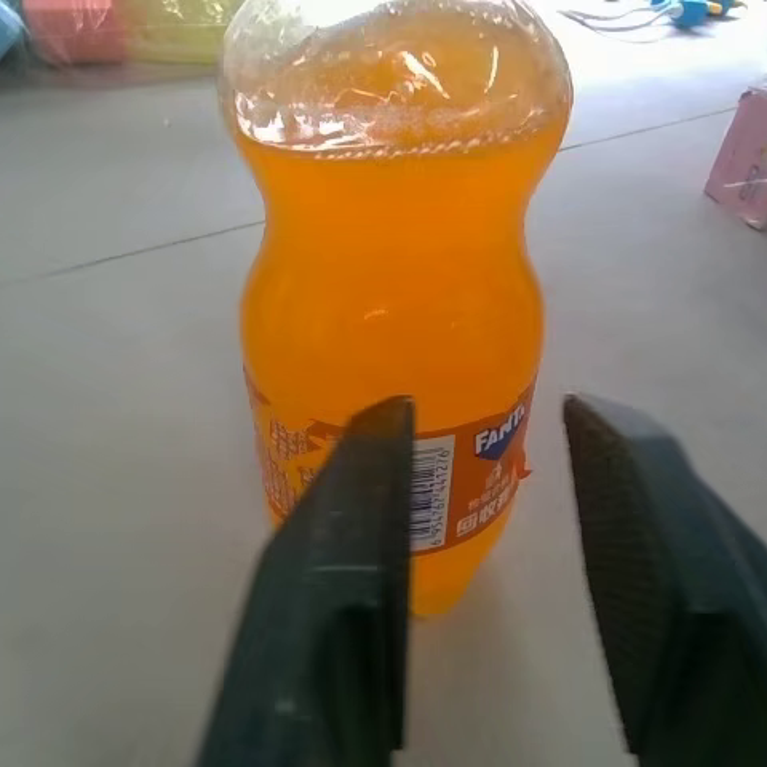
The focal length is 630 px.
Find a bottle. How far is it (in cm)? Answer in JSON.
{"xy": [398, 127], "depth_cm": 9.6}
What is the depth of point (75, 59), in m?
0.411
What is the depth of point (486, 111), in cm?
9.8
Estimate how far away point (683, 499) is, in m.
0.072
